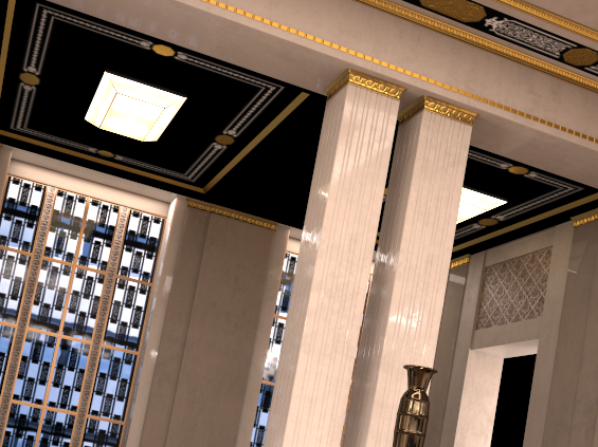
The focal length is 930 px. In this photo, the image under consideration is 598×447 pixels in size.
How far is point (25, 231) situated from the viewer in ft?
56.2

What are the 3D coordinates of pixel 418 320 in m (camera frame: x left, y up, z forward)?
(-1.45, -1.18, 11.30)

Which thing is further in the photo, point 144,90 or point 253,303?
point 253,303

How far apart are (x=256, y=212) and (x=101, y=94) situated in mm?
4667

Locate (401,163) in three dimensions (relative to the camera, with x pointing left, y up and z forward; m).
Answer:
(-1.30, 0.74, 12.14)

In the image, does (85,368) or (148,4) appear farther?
(85,368)

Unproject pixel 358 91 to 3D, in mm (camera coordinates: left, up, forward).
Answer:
(-710, 1553, 11649)

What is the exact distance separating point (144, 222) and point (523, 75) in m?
8.24

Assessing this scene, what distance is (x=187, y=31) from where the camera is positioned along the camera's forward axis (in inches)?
452

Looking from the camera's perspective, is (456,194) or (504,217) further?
(504,217)

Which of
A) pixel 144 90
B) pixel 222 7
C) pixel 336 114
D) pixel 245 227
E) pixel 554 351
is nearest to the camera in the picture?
pixel 222 7

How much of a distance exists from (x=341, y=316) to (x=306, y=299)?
46 centimetres

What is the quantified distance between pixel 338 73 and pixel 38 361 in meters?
8.29

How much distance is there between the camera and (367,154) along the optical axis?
11521 millimetres

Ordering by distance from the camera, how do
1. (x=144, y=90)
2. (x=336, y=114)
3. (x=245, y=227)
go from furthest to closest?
1. (x=245, y=227)
2. (x=144, y=90)
3. (x=336, y=114)

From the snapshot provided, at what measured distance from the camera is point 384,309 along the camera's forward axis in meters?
11.3

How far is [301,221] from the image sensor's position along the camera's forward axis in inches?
701

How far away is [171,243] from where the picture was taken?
17447 mm

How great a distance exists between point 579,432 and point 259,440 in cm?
678

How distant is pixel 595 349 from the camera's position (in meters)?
13.5

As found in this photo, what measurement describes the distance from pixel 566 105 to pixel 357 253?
11.7ft

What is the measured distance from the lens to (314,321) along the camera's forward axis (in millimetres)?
10822

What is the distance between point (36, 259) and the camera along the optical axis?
56.0 ft
